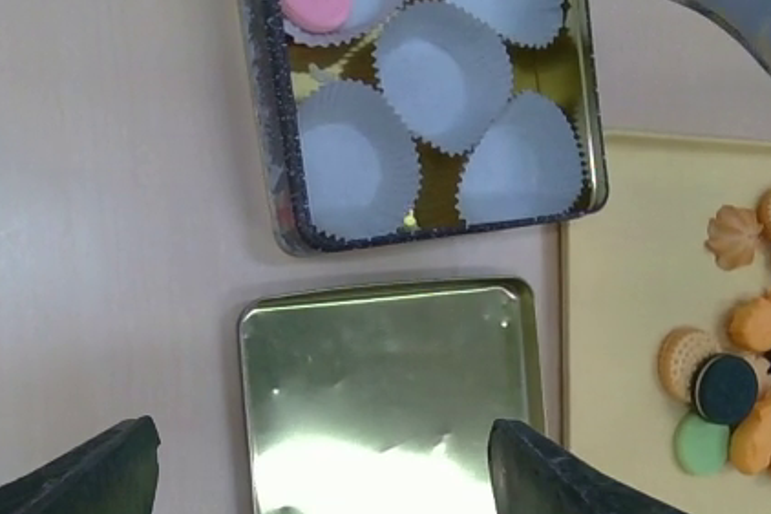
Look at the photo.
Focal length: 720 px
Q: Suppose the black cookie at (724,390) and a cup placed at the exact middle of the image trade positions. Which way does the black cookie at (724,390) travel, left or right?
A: left
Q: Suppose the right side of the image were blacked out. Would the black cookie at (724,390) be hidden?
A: yes
